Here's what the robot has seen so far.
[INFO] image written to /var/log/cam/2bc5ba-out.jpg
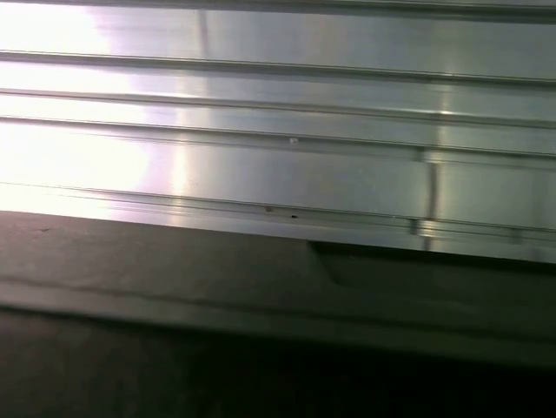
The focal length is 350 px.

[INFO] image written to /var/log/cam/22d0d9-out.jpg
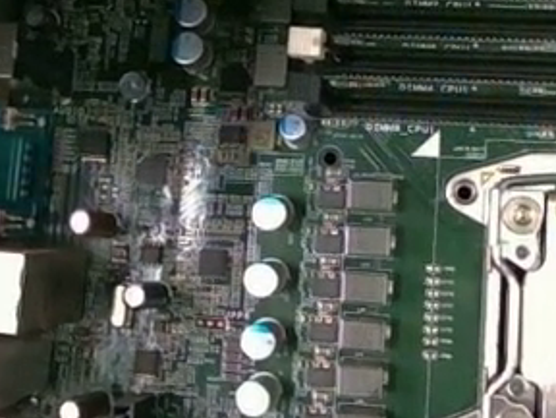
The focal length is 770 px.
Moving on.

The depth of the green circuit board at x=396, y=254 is 18.0 cm.
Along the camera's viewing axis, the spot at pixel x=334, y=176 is 18.3 cm out.
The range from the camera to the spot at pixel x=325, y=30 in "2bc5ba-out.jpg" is 17.5 cm.
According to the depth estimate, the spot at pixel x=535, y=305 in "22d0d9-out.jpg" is 16.9 cm from the camera.
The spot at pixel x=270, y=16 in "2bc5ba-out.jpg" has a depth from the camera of 17.7 cm.
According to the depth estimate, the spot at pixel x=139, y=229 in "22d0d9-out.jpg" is 19.5 cm from the camera.
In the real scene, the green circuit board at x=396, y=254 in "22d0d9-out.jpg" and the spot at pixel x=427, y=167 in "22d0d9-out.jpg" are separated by 2.2 cm, point to point.
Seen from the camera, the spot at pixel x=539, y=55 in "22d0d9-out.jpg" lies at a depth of 17.2 cm.
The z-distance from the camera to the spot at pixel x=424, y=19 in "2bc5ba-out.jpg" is 17.3 cm.
